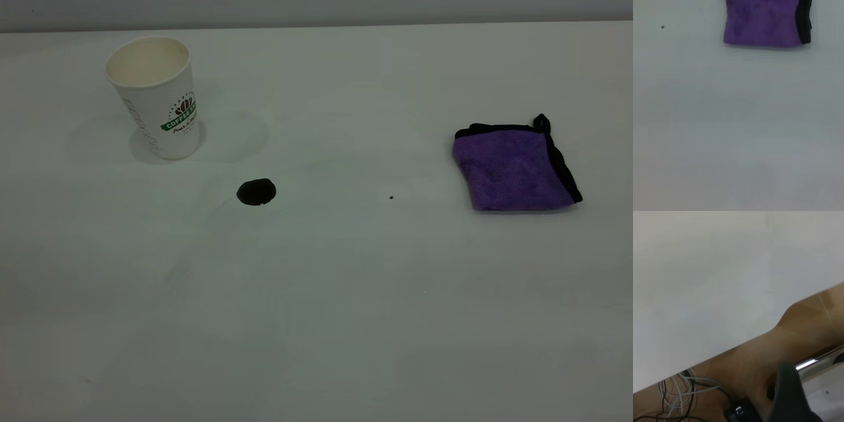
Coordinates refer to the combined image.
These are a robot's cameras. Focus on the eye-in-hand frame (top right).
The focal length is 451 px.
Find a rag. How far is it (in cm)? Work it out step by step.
Pixel: (765, 8)
Edge pixels: (726, 3), (811, 3)
Size in the image = 811 - 726 = 85 px
True size: about 11.2 cm
Distance = focal length * true size / size in the image = 451 * 11.2 / 85 = 59.4 cm
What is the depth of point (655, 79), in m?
0.55
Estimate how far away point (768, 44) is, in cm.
56.0
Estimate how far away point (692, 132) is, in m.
0.51
